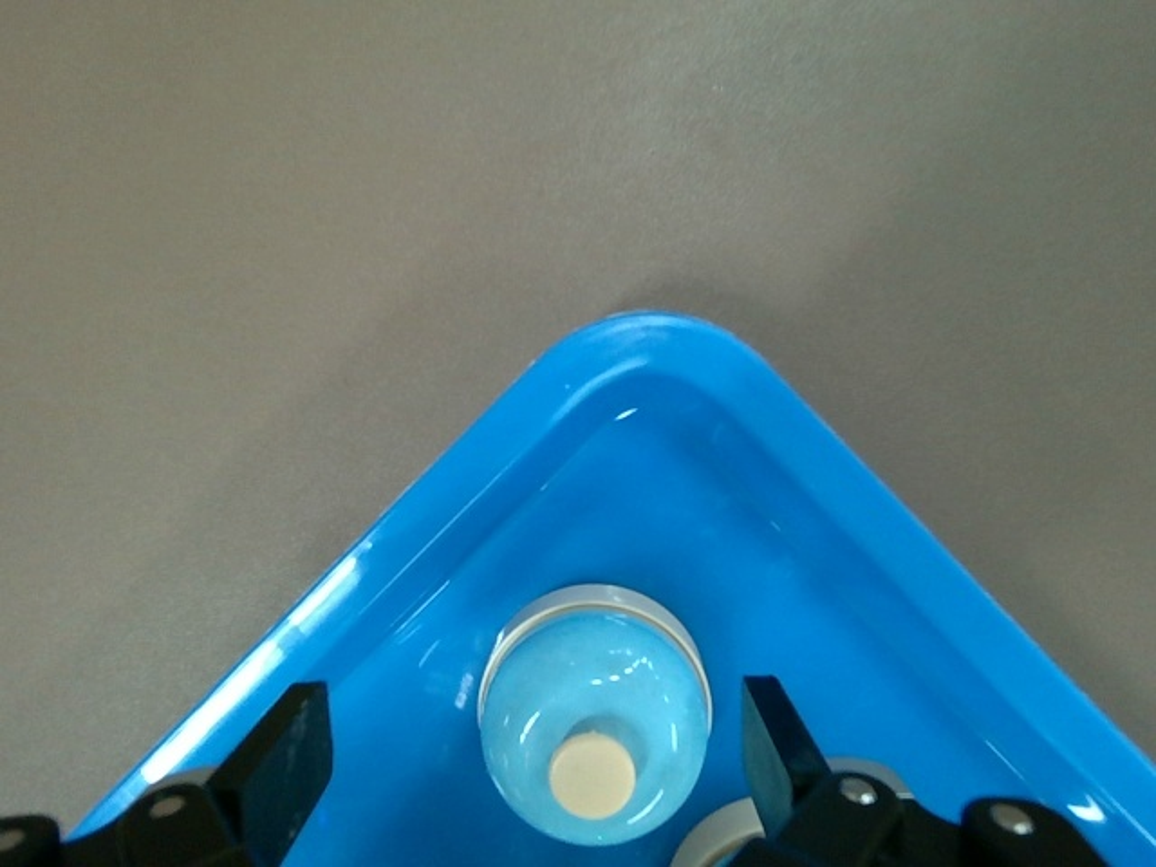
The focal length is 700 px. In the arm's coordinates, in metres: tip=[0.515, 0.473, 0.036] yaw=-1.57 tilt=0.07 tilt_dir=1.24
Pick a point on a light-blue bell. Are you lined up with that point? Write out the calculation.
Light-blue bell: pixel (596, 690)
Spot straight below the gripper: (537, 685)
Error right in the picture ~ 0.015 m
Error up in the picture ~ -0.001 m
Picture right, in the arm's axes = (cos(yaw), sin(yaw)) = (cos(-1.57), sin(-1.57)) = (0.001, -1.000)
Picture up, in the arm's axes = (-sin(yaw), cos(yaw)) = (1.000, 0.001)
Move = error right * picture right + error up * picture up = 0.015 * (0.001, -1.000) + (-0.001) * (1.000, 0.001) = (-0.001, -0.015) m
Target = tip + move = (0.515, 0.473) + (-0.001, -0.015) = (0.514, 0.458) m
Length of the move = sqrt((-0.001)**2 + (-0.015)**2) = 0.015 m
Lined up (within 0.02 m)? 0.015 < 0.02, so yes
